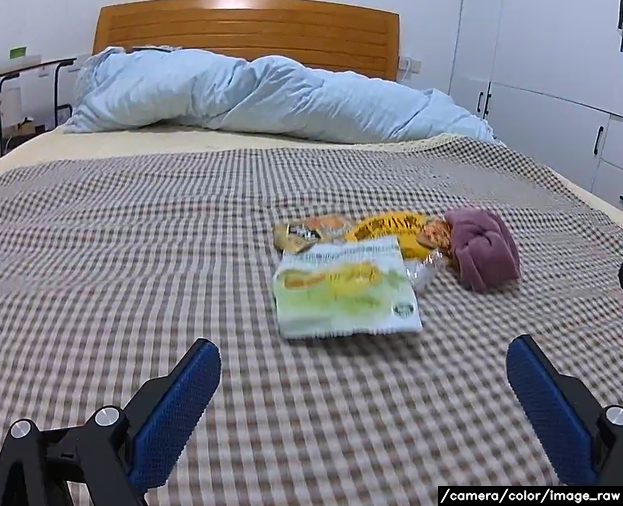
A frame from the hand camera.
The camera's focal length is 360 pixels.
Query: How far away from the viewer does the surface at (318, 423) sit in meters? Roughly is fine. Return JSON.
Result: {"result_m": 0.20}
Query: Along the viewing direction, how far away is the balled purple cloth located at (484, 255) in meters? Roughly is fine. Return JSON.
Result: {"result_m": 0.35}
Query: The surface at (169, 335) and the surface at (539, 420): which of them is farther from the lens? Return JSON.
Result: {"result": "surface at (169, 335)"}
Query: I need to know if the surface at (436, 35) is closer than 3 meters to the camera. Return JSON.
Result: {"result": true}
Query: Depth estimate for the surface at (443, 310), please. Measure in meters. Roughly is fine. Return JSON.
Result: {"result_m": 0.32}
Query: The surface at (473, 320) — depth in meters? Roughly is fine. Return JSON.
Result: {"result_m": 0.31}
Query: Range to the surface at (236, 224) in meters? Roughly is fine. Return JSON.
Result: {"result_m": 0.45}
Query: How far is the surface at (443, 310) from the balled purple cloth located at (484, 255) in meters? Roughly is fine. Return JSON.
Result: {"result_m": 0.08}
